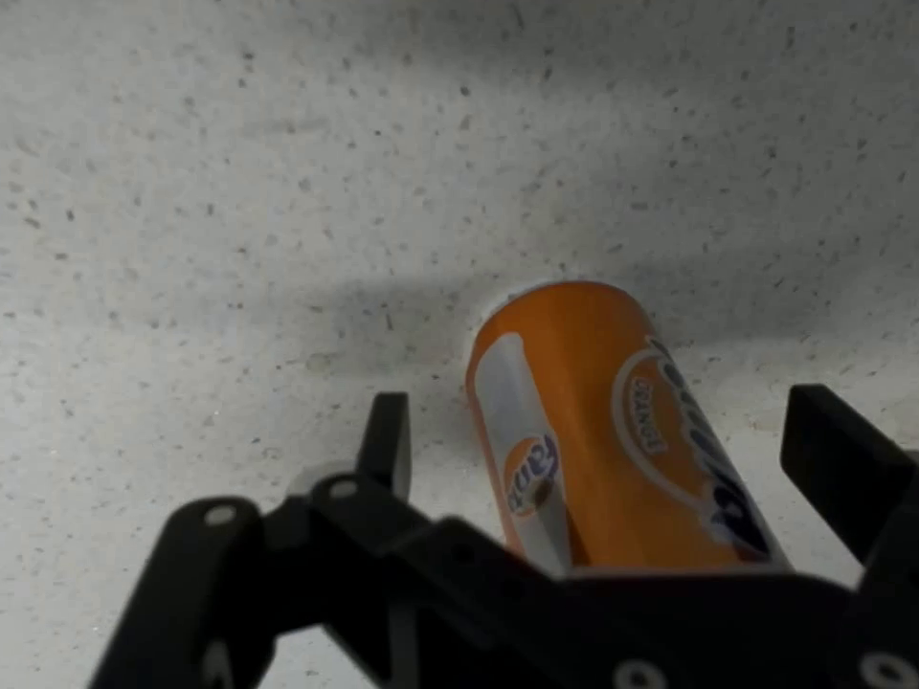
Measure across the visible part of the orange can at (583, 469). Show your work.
Physical size ≈ 5.4 cm
Edge pixels: (500, 517), (698, 404)
Apparent size = √((698 − 500)² + (517 − 404)²) = 228 px
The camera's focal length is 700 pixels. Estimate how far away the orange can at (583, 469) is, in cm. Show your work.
Depth = focal length × physical size / apparent size = 700 × 5.4 / 228 = 16.6 cm
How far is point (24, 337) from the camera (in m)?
0.177
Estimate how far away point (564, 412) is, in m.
0.163
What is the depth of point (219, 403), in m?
0.205
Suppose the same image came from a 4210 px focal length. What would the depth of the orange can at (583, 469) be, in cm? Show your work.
Depth = focal length × physical size / apparent size = 4210 × 5.4 / 228 = 99.7 cm
